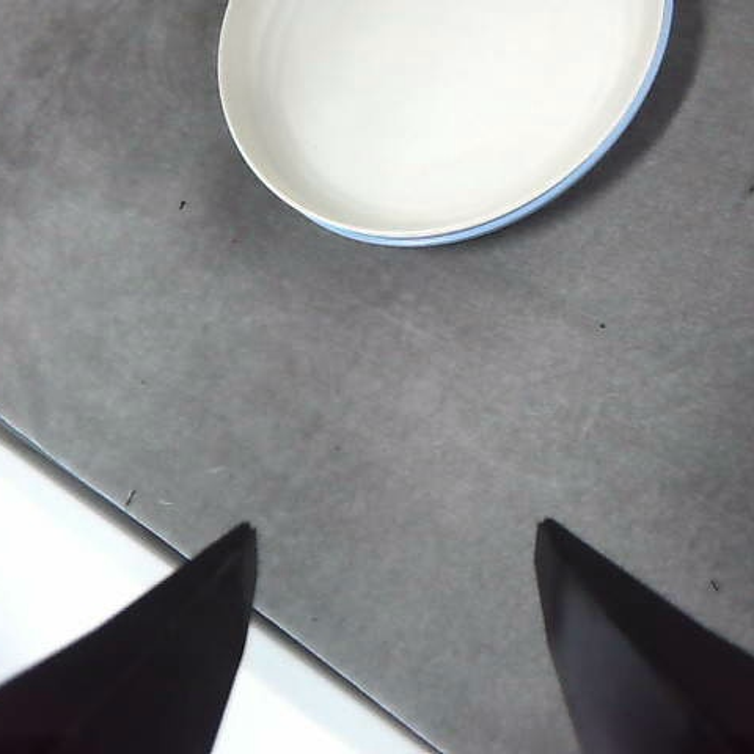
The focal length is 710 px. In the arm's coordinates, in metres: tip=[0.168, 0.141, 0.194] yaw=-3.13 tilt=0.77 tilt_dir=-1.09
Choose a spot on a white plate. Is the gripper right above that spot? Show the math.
White plate: at (409, 121)
Where the gripper would land: (571, 573)
Gap right in the image ≈ -0.059 m
Gap up in the image ≈ 0.209 m
Image right, in the arm's axes = (cos(yaw), sin(yaw)) = (cos(-3.13), sin(-3.13)) = (-1.000, -0.012)
Image up, in the arm's axes = (-sin(yaw), cos(yaw)) = (0.012, -1.000)
Move = gap right × image right + gap up × image up = -0.059 × (-1.000, -0.012) + 0.209 × (0.012, -1.000) = (0.062, -0.208) m
Target = tip + move = (0.168, 0.141) + (0.062, -0.208) = (0.230, -0.067) m
Length of the move = √(0.062² + (-0.208)²) = 0.217 m
Lined up (within 0.02 m)? 0.217 ≥ 0.02, so no
